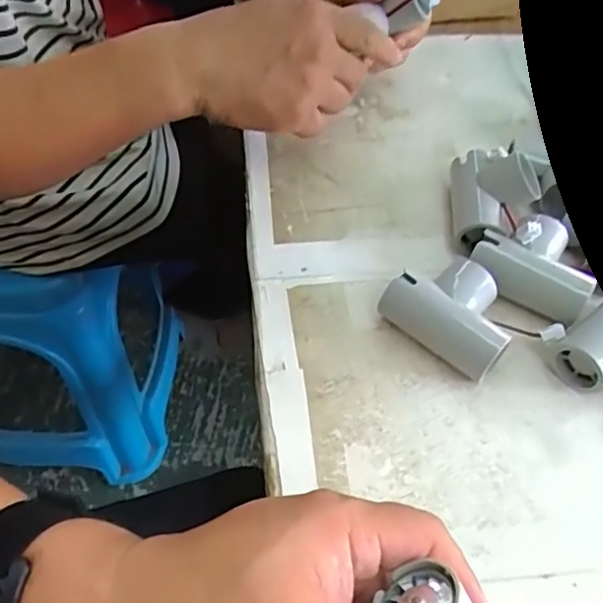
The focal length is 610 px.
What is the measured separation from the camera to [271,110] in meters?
0.401

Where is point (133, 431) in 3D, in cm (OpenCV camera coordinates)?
(-28.5, 22.0, 103.6)

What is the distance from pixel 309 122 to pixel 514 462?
257 mm

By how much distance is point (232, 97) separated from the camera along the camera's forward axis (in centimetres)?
39.7

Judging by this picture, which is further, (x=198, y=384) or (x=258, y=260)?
(x=198, y=384)

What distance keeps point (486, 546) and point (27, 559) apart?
207mm

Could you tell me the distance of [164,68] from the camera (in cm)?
38.5

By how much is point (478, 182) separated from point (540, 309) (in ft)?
0.328

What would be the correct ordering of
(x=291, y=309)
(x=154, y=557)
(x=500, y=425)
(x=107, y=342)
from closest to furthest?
(x=154, y=557) → (x=500, y=425) → (x=291, y=309) → (x=107, y=342)

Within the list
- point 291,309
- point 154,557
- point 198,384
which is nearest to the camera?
point 154,557

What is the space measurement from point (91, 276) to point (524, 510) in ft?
1.937

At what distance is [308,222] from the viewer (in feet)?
1.413

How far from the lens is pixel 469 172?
430mm

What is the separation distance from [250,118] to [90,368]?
557 millimetres

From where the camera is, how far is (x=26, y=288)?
74.3cm

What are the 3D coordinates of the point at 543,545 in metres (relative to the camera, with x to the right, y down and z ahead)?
(0.120, 0.121, 0.302)

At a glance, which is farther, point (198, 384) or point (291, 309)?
point (198, 384)

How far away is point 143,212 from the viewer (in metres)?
0.672

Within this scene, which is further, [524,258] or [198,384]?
[198,384]

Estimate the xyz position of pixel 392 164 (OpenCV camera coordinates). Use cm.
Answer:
(7.0, -10.6, 47.0)

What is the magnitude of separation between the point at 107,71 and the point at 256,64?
92 millimetres

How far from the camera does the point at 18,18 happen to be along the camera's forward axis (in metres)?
0.550

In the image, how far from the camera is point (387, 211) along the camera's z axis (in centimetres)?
43.7
